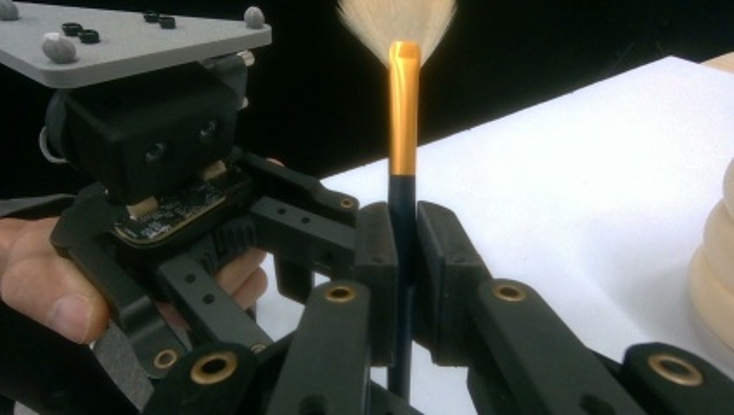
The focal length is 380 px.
Point x=167, y=146 or the makeup brush @ x=402, y=95, which one's closer?
The makeup brush @ x=402, y=95.
Relative to the camera, is point x=591, y=274 farther off than point x=556, y=187?
No.
What's the as-the-crow-flies distance from the makeup brush @ x=402, y=95 to point x=556, y=187 in millimeters?
268 millimeters.
I want the one farther from the camera, point x=468, y=180 or point x=163, y=267.
Point x=468, y=180.
What is the Euclidean distance between point x=468, y=180 and point x=52, y=263 in millimeters?
300 millimeters.
i need the depth for point x=89, y=310
[millimeters]
106 millimeters.
From this vantage point, how far off is point x=52, y=263 in millimeters?
114 millimeters.
How far off is point x=591, y=274 from point x=163, y=267 in millimeters?
245 millimeters.
